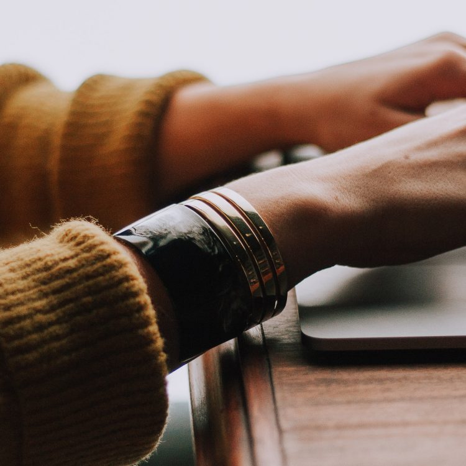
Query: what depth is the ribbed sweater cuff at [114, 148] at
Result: 55.0 centimetres
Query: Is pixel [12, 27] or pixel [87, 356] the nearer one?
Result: pixel [87, 356]
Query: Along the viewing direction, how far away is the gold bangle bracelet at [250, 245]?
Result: 35.8 centimetres
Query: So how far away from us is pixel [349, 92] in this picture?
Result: 56.8 centimetres
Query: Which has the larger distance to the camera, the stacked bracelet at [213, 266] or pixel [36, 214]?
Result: pixel [36, 214]
